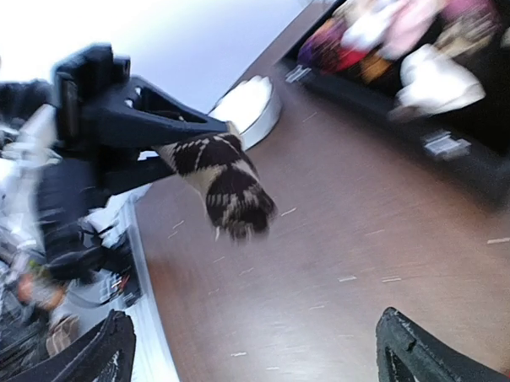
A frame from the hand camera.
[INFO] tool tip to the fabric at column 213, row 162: 8.4 cm
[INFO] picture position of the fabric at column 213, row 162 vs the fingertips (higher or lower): higher
